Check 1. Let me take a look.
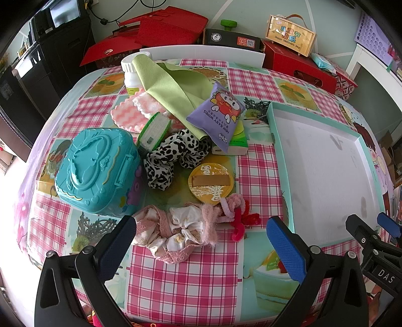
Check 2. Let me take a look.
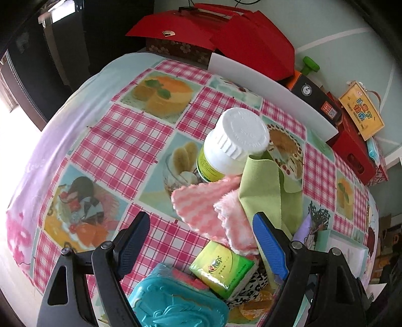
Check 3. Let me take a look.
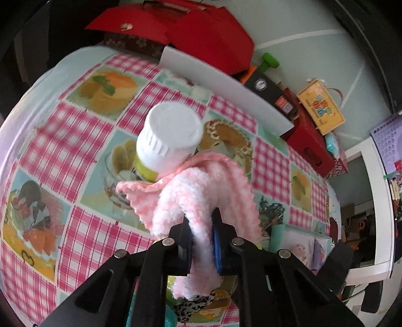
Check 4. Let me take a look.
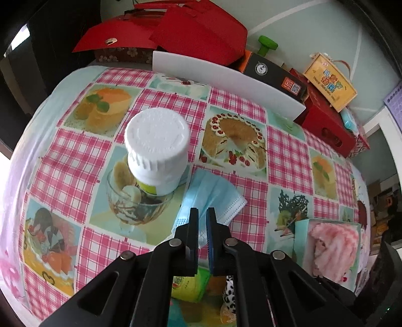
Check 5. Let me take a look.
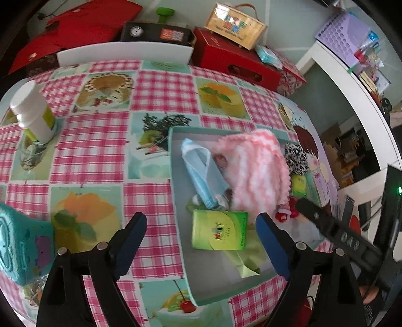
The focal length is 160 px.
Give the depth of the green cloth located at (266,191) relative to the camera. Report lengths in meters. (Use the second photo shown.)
0.132 metres

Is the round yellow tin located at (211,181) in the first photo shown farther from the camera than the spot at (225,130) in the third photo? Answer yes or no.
no

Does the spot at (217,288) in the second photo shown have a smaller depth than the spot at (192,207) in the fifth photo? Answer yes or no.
yes

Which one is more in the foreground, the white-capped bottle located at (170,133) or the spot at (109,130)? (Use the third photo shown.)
the white-capped bottle located at (170,133)

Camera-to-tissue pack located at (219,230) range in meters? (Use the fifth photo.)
0.162 metres

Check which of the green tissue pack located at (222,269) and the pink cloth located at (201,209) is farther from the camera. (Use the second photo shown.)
the pink cloth

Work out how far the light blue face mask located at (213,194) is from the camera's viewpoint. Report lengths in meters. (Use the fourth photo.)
0.177 metres

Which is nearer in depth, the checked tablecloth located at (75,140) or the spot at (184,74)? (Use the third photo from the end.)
the checked tablecloth located at (75,140)

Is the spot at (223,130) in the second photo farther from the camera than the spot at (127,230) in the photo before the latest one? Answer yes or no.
no

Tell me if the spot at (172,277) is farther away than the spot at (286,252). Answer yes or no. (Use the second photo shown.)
yes

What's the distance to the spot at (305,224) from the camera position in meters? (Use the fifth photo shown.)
0.254 metres

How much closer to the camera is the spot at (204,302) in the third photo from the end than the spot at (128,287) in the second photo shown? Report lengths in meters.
0.021 metres

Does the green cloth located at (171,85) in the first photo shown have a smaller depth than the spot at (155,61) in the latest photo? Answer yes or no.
yes

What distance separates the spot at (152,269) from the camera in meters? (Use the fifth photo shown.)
0.155 metres

